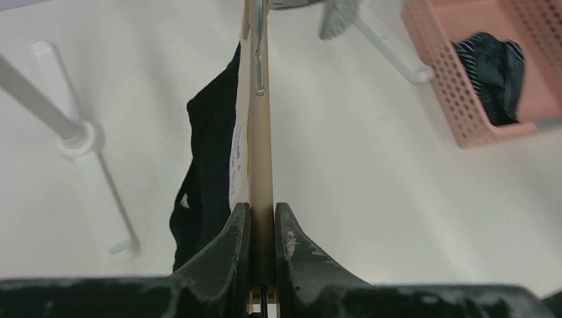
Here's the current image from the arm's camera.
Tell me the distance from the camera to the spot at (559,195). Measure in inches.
21.0 in
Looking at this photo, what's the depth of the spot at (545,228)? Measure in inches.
20.2 in
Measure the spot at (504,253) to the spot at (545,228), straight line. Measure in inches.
3.0 in
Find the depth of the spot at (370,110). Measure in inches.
22.1 in
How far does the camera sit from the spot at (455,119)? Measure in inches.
21.5 in
